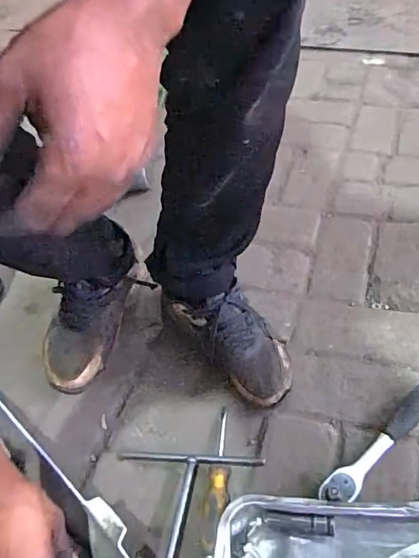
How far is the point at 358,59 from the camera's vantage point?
1.251m

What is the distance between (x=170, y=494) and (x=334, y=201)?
0.623 metres

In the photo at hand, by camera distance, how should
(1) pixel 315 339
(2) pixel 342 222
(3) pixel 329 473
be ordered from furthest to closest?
(2) pixel 342 222 → (1) pixel 315 339 → (3) pixel 329 473

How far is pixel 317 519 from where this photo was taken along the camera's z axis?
49.5cm

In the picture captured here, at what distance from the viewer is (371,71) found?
121.3 cm

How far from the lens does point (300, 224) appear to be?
0.876 metres

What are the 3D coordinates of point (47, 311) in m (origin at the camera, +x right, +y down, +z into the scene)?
(-0.294, 0.063, 0.878)

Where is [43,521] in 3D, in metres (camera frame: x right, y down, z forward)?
(-0.162, 0.241, 0.456)

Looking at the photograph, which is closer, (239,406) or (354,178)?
(239,406)

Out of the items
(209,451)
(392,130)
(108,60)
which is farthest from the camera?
(392,130)

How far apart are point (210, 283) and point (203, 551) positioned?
326mm

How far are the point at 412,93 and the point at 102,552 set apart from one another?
46.27 inches

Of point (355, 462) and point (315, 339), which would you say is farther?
point (315, 339)

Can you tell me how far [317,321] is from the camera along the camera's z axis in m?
0.725

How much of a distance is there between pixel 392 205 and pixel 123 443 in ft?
2.128

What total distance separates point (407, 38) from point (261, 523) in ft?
4.719

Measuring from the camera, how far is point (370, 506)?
487 mm

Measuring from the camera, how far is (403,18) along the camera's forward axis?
1.391 meters

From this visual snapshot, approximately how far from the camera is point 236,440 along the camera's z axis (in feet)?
1.976

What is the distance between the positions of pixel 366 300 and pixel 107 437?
0.459 m

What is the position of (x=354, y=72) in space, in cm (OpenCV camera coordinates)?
(39.9, -55.9, 121.6)

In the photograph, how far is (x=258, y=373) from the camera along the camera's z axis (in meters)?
0.619

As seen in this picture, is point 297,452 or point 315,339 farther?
point 315,339
